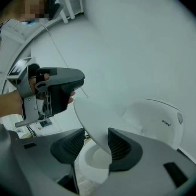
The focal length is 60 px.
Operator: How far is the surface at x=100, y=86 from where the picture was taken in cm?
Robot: roughly 90.3 cm
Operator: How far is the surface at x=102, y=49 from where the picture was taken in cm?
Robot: roughly 82.3 cm
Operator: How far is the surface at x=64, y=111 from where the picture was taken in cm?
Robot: roughly 93.2 cm
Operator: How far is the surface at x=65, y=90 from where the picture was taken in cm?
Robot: roughly 12.6 cm
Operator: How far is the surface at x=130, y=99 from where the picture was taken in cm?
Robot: roughly 95.0 cm
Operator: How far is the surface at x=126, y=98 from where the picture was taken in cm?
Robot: roughly 94.5 cm
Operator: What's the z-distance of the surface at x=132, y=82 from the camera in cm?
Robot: roughly 77.1 cm
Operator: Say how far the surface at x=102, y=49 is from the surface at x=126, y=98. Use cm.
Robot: roughly 93.4 cm
